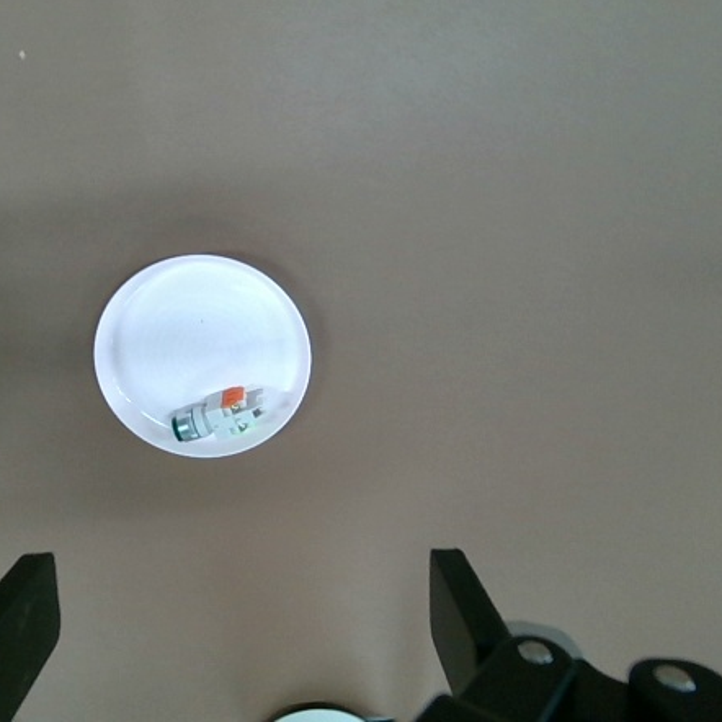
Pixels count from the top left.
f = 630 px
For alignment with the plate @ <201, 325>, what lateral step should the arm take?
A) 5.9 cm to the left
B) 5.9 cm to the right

A

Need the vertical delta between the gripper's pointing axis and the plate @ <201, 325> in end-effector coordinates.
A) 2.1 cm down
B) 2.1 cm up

B

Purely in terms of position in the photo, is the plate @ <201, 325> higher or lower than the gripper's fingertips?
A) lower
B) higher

B

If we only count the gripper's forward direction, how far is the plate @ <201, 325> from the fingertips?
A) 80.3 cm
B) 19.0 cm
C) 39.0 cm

C

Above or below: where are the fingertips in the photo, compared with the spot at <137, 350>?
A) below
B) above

A

